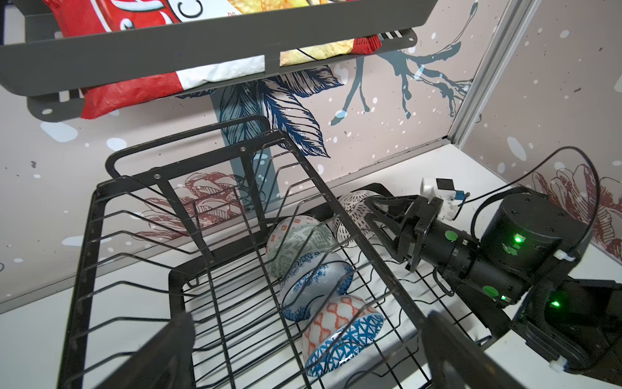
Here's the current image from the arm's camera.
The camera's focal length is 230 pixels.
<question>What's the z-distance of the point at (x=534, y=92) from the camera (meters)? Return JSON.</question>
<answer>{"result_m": 0.534}</answer>
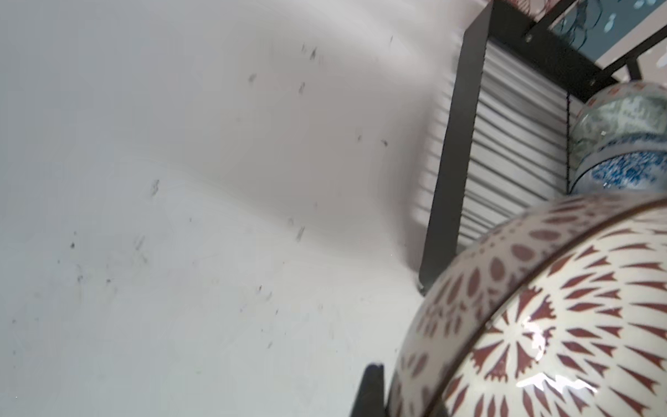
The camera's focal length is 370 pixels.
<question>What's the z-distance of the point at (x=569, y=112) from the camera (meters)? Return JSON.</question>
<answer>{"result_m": 0.397}</answer>
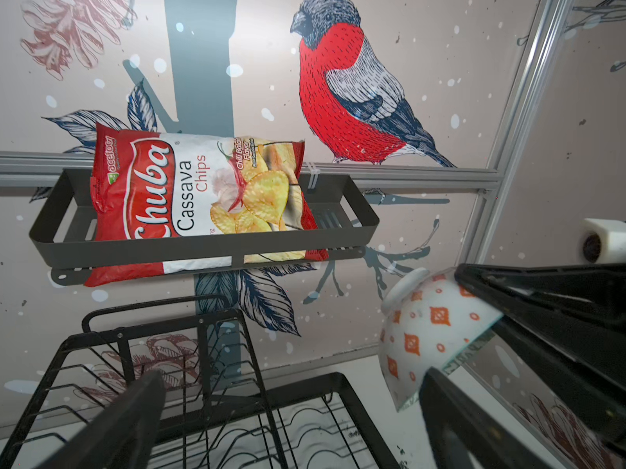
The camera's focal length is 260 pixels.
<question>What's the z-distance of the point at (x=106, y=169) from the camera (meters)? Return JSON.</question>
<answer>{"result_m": 0.288}</answer>
